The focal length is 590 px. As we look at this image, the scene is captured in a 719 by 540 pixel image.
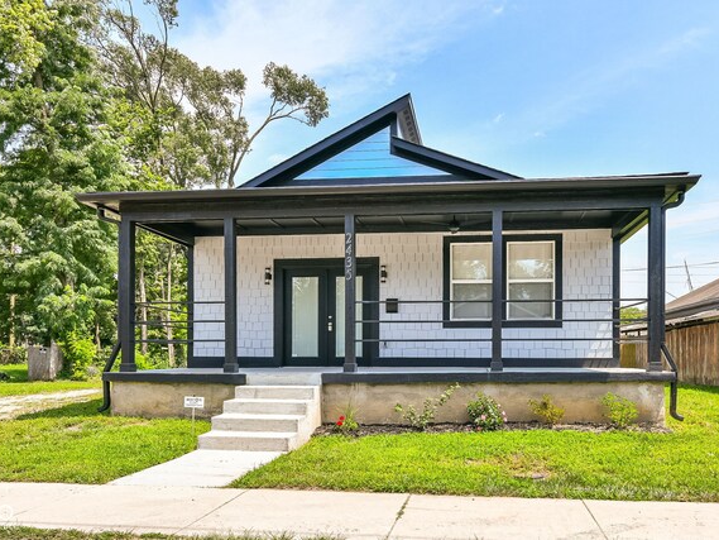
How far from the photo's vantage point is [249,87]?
27.7m

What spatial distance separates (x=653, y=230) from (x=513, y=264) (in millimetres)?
2724

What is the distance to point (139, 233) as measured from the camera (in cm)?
2116

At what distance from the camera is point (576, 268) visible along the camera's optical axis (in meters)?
10.4

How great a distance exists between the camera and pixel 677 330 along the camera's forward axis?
16632 millimetres

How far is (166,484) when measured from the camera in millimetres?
5483

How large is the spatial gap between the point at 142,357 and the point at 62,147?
24.0 ft

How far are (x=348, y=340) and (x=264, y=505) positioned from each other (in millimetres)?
4039

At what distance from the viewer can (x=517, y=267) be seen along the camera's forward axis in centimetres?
1054

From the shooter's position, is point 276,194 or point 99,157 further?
point 99,157

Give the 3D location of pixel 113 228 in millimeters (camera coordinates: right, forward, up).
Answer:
(-7928, 19125, 1344)

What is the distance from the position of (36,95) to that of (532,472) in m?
17.9

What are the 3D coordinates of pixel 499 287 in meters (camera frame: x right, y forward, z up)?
(2.01, 8.44, -0.25)

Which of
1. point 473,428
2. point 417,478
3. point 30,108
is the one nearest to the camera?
point 417,478

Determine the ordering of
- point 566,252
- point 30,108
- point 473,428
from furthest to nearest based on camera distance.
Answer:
point 30,108 → point 566,252 → point 473,428

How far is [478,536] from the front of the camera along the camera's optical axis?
13.2 ft

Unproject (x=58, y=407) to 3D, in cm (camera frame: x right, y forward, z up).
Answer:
(-527, 1042, -241)

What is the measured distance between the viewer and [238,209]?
9.15 m

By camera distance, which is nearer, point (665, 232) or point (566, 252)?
point (665, 232)

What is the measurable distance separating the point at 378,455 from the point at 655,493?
2.66 m

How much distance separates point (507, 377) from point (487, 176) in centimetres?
396

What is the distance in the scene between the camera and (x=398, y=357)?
10.6m
